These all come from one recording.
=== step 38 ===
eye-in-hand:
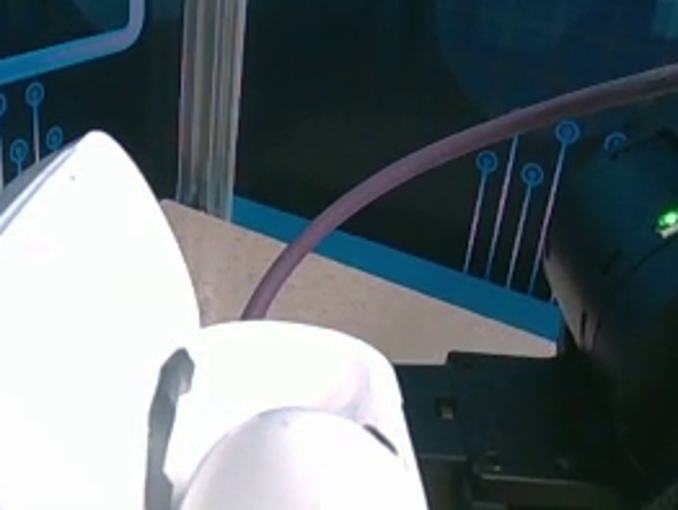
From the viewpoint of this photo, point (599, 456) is 8.7 inches away.
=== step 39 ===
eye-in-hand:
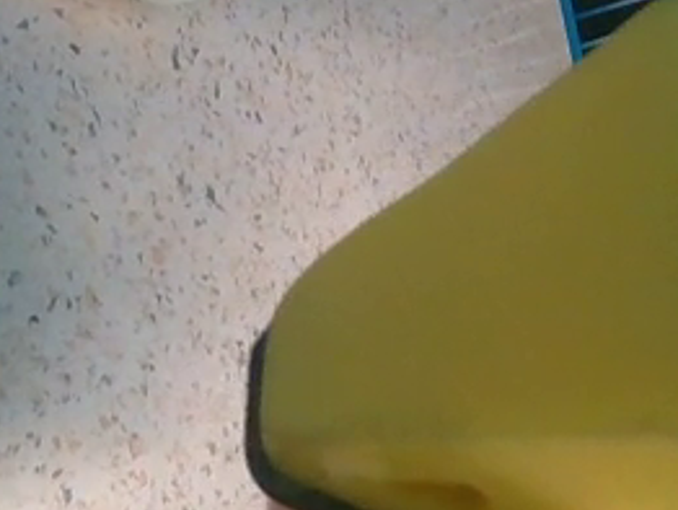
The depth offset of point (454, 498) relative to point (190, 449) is -5.7 inches.
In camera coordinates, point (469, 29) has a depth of 16.8 inches.
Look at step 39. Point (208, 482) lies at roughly 8.2 inches from the camera.
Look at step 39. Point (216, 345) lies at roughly 8.7 inches from the camera.
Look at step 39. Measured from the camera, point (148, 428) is 7.7 inches away.
